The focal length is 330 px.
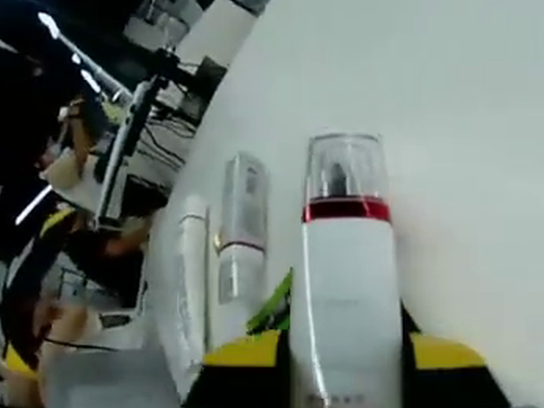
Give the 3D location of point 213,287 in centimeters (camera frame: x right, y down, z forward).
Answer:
(-5.8, 7.9, 30.6)

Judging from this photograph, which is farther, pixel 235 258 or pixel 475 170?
pixel 235 258

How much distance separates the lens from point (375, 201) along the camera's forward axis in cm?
11.9

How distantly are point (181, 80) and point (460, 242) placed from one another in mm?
725

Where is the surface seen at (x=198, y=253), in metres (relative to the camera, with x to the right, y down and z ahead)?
(-0.078, 0.051, 0.334)

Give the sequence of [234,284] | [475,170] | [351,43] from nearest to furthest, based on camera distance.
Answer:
[475,170] → [234,284] → [351,43]

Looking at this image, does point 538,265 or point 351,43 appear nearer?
point 538,265

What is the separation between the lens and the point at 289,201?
0.786 ft

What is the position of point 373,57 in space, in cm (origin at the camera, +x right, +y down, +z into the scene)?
(7.0, -10.7, 21.3)

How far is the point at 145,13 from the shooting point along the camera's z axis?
418.9 centimetres

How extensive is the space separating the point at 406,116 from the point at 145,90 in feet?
1.73

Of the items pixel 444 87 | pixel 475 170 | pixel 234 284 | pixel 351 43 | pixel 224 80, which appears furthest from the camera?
pixel 224 80

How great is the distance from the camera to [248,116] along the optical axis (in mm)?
379

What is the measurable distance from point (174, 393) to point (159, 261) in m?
0.23

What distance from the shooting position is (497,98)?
12.0 cm

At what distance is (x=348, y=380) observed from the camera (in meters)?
0.09

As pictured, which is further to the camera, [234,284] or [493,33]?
[234,284]

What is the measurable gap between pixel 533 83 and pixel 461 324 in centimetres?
11.1

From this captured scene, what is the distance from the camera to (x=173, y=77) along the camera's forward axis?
0.69m

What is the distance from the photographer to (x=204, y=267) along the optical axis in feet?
1.10

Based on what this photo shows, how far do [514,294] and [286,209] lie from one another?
0.17 meters

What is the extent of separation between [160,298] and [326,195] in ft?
1.34

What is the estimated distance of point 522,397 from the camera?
0.07 m
